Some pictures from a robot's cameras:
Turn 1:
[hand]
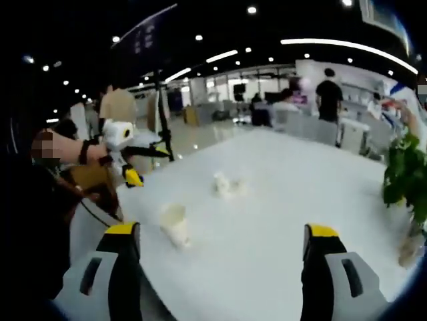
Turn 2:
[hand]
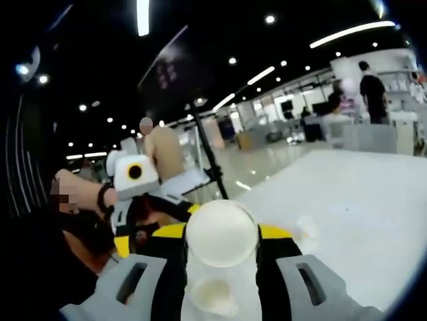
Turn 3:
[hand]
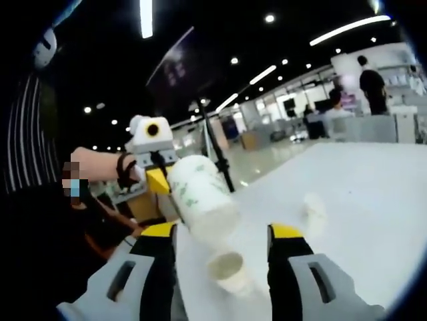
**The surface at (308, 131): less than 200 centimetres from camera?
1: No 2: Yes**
1

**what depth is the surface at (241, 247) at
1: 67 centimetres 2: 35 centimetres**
2

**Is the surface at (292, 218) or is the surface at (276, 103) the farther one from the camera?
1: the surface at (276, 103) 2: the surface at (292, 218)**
1

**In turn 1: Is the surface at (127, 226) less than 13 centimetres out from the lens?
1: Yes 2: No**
1

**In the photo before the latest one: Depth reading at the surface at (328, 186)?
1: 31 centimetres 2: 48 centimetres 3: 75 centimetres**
2

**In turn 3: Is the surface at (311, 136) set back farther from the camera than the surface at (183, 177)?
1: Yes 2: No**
1

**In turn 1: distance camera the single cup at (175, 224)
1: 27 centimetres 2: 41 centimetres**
1

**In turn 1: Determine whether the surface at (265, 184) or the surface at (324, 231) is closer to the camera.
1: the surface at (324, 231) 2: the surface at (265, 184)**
1

